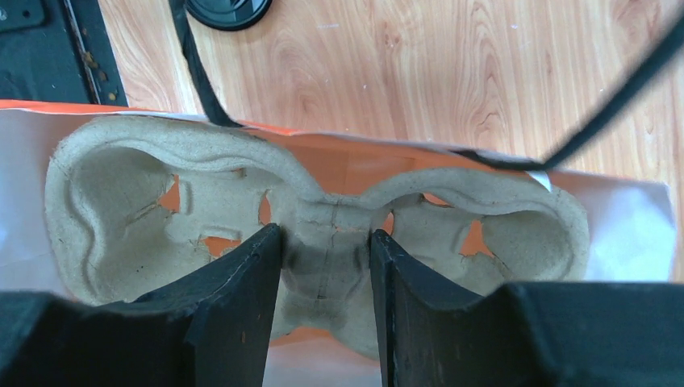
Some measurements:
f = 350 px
### Can you measure the surface at (402, 344) to the surface at (648, 106) (inches)? Roughly is fine.
Estimated: 19 inches.

### Compare the depth of the surface at (389, 201) and the surface at (373, 52); which is closer to the camera?
Pretty sure it's the surface at (389, 201).

### What's the spatial distance between the surface at (120, 278) and the surface at (389, 201) (inches)? Roughly is fine.
roughly 5 inches

### Is the surface at (467, 283) or the surface at (648, 106) the nearer one?
The surface at (467, 283) is the nearer one.

### Okay, the surface at (120, 278) versus the surface at (402, 344): which one's closer to the camera?
That's the surface at (402, 344).

